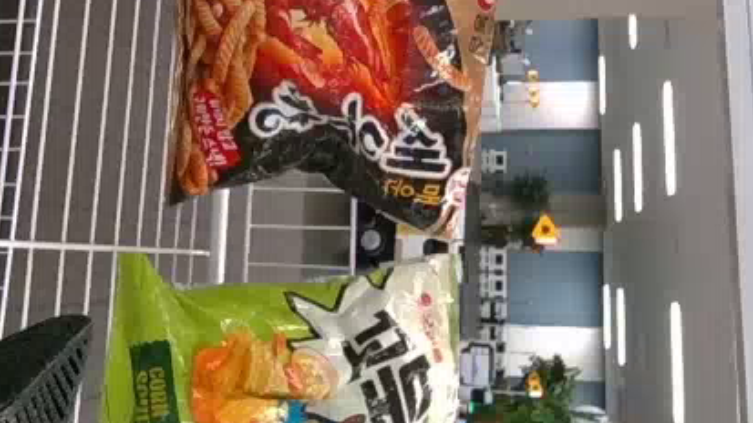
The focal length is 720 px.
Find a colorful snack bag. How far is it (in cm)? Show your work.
Location: (347, 77)
Edge pixels: (178, 69), (481, 106)
Apparent size = sqrt((481 - 178)^2 + (106 - 69)^2) = 305 px
Physical size: about 18.8 cm
Depth = focal length * physical size / apparent size = 720 * 18.8 / 305 = 44.4 cm
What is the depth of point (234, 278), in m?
0.525
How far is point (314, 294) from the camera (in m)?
0.445
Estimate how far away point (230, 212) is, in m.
0.533
